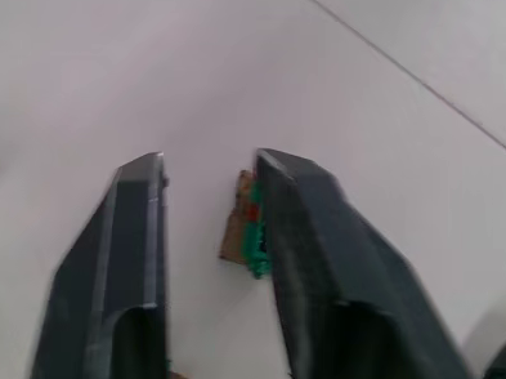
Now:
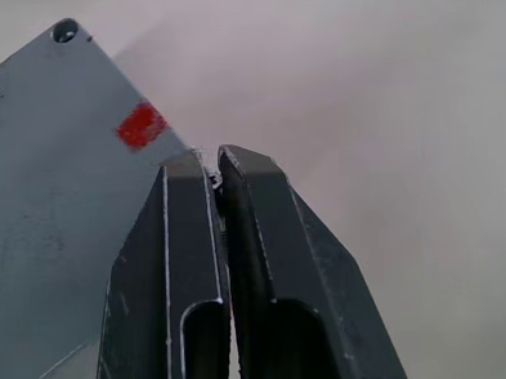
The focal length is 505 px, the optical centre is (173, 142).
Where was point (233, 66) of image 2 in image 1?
out of view
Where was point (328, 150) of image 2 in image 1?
[52, 152]
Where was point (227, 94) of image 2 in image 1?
out of view
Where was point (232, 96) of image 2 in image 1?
out of view
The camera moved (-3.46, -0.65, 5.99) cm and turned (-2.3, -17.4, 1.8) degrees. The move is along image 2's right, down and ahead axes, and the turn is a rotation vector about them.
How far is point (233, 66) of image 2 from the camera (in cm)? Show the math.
In image 1: out of view, so can't triangulate
Depth by eye ~ 18.3 cm
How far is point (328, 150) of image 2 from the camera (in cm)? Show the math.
In image 1: (52, 152)
Lens distortion: small
With the camera's turn undone = (52, 152) rotated by (2.3, 17.4, -1.8) degrees = (208, 133)
Parallax in x = 208 - 328 = -120 px
Pixels from centre = 208 - 173 = 35 px
Depth = (focal length * move right - pixels from centre * move ahead) / parallax = (505 * (-3.46) - 35 * 5.99) / (-120) = (-1747.3 - 209.65) / (-120) = -1956.95 / (-120) = 16.3 cm
